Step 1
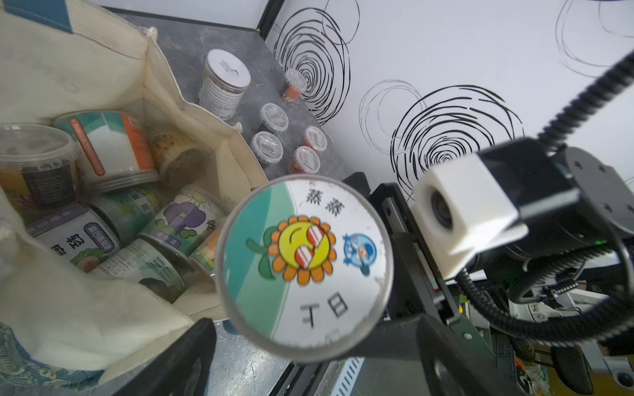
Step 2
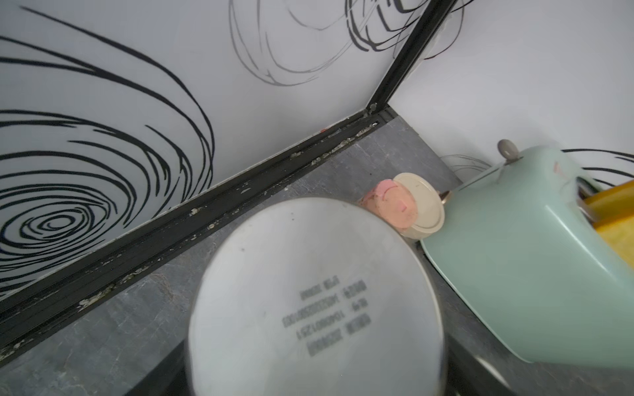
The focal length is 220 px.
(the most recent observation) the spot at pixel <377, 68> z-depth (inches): 16
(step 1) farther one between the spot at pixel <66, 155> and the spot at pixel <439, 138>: spot at pixel <439, 138>
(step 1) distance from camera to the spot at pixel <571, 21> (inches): 16
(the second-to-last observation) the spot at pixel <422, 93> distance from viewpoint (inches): 23
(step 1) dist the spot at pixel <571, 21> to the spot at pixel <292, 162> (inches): 23
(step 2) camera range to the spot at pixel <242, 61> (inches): 8
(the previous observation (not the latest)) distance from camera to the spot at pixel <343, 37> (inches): 25
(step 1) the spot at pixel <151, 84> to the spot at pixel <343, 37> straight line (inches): 22
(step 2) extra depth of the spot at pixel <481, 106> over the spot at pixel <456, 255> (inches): 5
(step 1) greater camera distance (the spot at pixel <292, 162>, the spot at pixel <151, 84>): spot at pixel <292, 162>
